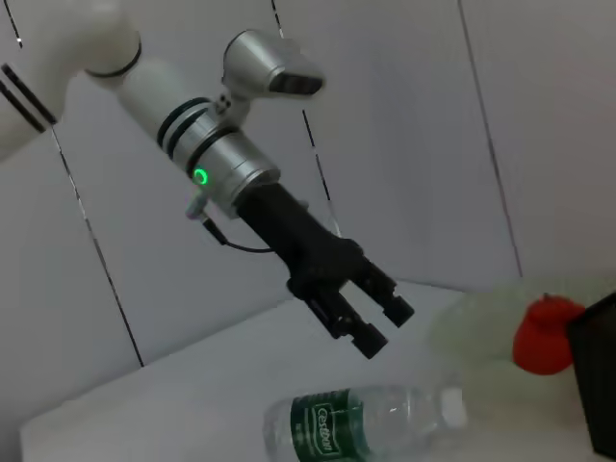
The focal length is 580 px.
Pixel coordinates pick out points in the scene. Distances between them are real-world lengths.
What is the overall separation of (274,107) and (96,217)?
1.131ft

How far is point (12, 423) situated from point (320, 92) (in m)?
0.691

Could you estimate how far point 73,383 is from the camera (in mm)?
901

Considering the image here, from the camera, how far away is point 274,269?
103.6 cm

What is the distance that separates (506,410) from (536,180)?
274mm

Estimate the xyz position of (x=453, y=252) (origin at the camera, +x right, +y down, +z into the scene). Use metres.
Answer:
(0.197, 0.029, 0.825)

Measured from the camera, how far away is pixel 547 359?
1.718ft

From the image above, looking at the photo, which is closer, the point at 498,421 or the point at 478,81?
the point at 498,421

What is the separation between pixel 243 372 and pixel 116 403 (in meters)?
0.180

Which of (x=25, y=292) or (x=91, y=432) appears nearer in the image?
(x=91, y=432)

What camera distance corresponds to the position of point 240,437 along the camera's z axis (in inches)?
24.26

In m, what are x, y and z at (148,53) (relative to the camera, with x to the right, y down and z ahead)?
(-0.257, -0.277, 0.909)

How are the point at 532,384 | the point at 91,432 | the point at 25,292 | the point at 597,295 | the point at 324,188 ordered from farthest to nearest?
the point at 324,188 > the point at 25,292 > the point at 91,432 > the point at 597,295 > the point at 532,384

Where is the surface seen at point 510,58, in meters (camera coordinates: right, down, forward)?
(0.212, -0.189, 0.637)

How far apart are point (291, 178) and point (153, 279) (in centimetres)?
29.1

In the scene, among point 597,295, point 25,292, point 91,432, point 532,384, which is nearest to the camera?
point 532,384

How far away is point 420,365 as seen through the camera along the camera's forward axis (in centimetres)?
65.6

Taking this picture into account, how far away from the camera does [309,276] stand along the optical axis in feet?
1.427

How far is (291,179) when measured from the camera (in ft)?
3.386

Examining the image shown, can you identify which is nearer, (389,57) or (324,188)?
(389,57)

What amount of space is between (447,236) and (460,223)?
0.123ft

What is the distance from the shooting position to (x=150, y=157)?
0.926 metres

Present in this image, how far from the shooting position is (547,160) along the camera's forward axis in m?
0.644
